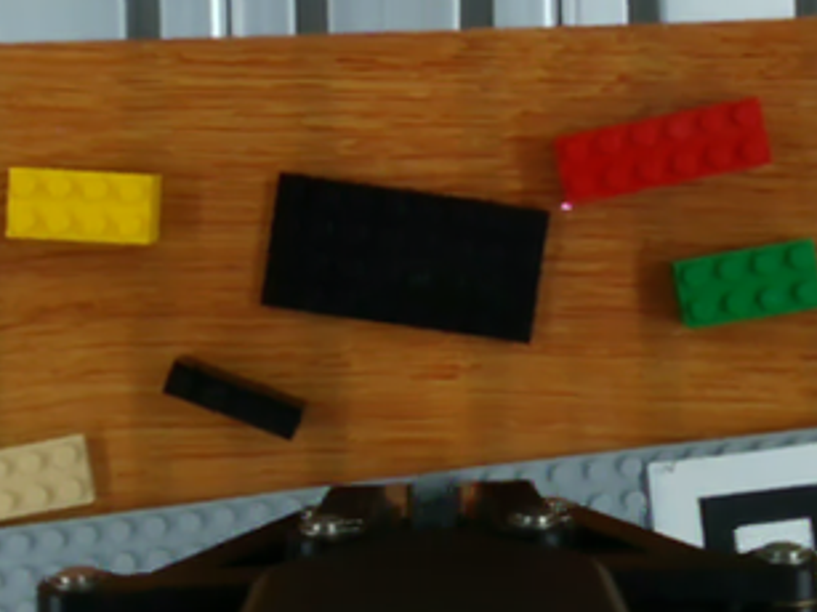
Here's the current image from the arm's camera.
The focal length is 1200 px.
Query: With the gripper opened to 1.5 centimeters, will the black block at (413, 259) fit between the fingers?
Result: no
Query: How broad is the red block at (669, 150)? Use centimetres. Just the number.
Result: 1.6
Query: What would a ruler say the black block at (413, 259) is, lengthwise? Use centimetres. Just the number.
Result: 6.3
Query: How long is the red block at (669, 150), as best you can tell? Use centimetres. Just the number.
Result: 4.7
